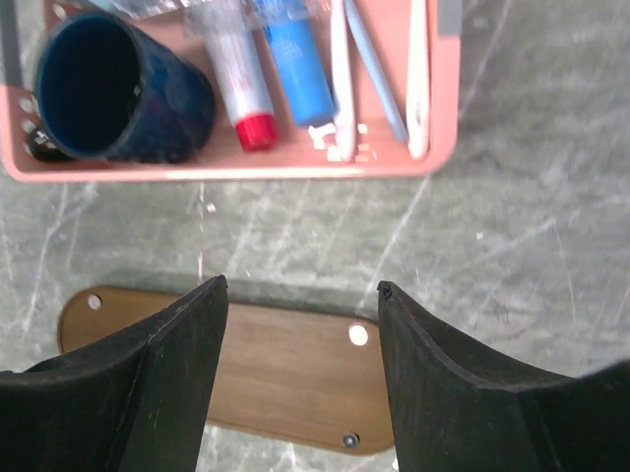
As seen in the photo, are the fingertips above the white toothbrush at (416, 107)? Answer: No.
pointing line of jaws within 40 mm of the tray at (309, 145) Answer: no
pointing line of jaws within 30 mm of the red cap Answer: no
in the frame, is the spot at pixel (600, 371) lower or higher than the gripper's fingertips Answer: The spot at pixel (600, 371) is lower in the frame.
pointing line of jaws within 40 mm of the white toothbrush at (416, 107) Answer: no
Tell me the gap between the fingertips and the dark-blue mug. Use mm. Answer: I'd put it at 259 mm.
